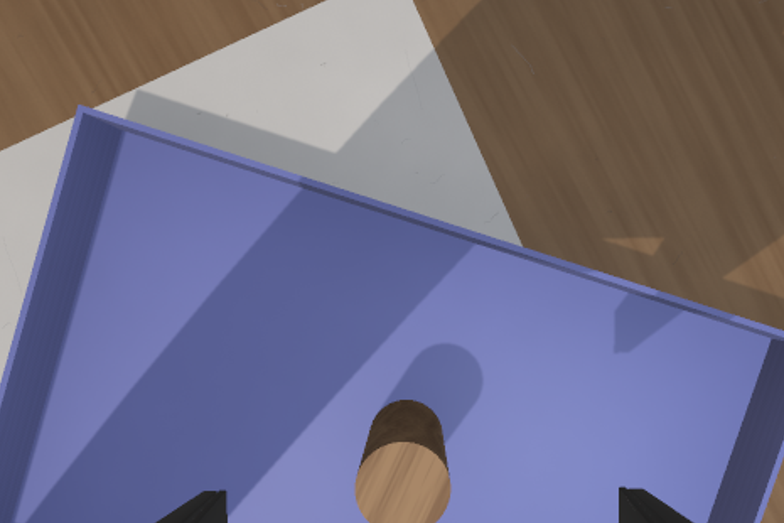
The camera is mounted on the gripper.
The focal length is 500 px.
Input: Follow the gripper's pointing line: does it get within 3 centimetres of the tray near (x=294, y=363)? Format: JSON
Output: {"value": false}
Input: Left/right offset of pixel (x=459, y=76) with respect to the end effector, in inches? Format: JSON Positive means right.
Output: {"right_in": 0.6}
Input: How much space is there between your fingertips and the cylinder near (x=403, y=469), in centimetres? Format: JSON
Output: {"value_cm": 3.0}
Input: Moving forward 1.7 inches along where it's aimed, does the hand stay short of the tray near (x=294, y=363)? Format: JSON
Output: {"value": true}
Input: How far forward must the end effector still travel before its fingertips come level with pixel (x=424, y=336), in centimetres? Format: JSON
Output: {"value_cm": 8.1}
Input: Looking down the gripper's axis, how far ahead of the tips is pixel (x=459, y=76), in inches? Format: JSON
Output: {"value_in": 3.4}
